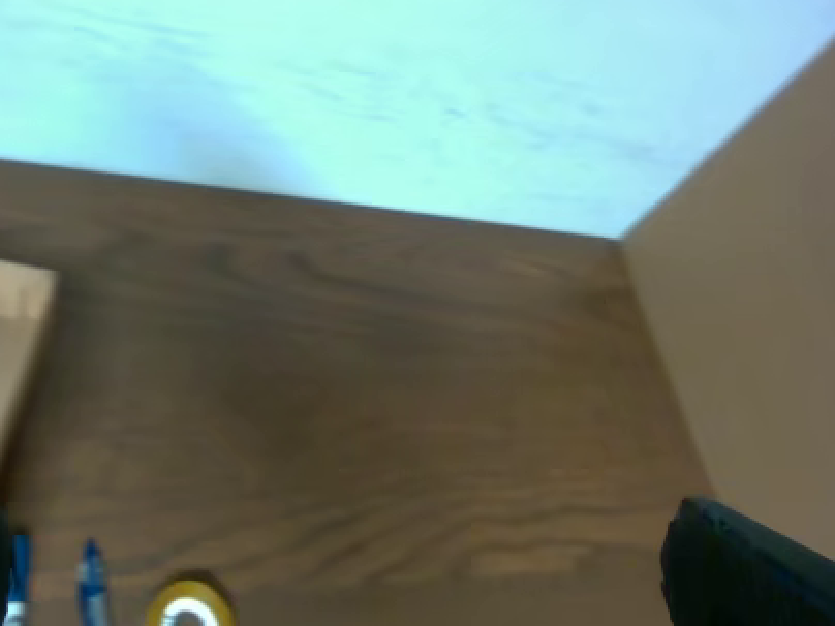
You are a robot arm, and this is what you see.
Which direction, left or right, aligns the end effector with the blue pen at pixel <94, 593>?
left
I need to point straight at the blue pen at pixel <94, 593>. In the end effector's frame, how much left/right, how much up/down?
left by 15.0 cm, then down by 26.2 cm
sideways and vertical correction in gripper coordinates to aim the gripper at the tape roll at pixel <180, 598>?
left by 9.7 cm, then down by 26.9 cm
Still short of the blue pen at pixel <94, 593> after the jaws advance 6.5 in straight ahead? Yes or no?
yes
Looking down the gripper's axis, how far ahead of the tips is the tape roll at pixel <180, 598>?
roughly 23.5 cm
